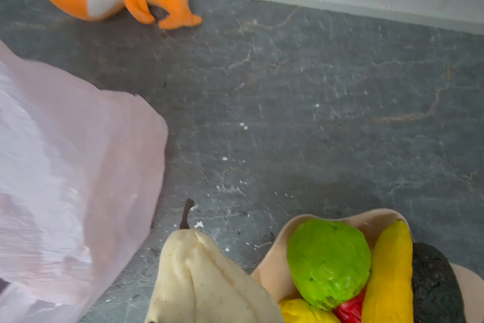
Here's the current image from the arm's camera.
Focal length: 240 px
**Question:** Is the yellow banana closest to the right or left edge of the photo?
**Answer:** right

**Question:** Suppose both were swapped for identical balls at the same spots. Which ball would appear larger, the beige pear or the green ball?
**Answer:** the beige pear

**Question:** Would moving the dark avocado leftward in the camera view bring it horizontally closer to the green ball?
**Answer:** yes

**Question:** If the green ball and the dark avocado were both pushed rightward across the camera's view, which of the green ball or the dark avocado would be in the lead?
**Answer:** the dark avocado

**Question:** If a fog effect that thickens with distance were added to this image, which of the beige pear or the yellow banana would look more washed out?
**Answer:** the yellow banana

